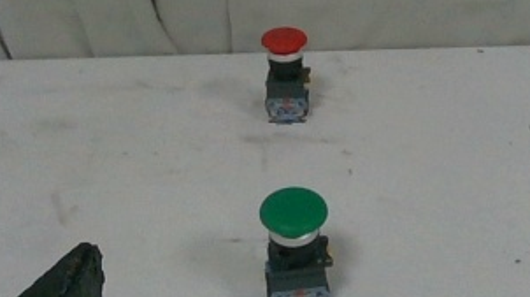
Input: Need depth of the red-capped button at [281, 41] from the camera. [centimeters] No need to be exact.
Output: Estimated at 58 cm.
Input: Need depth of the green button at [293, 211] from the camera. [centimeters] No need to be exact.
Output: Estimated at 39 cm.
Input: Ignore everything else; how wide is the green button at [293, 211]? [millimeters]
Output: Somewhere near 37 mm.
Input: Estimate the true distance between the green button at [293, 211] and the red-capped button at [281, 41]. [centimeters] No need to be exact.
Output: Looks like 22 cm.
